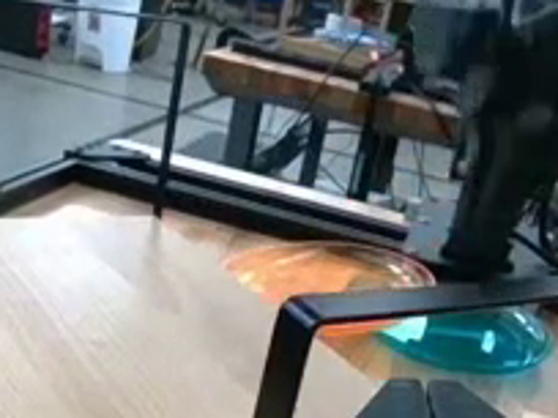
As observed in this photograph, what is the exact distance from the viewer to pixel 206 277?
55.5 centimetres

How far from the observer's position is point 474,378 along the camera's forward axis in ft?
1.895

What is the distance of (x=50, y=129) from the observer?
13.031 feet

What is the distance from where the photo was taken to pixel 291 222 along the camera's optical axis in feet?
2.570

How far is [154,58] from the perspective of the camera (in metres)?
5.334

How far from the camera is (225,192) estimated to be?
0.832 metres

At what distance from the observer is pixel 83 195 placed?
78.4 cm

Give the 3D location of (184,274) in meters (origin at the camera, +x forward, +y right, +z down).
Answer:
(0.552, -0.057, 0.041)

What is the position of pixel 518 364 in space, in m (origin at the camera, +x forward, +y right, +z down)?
(0.606, 0.169, 0.110)

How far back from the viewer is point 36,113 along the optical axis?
4184 mm

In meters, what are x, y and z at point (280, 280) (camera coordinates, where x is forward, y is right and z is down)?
(0.681, 0.003, 0.055)

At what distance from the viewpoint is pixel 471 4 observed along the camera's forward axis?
0.480 metres
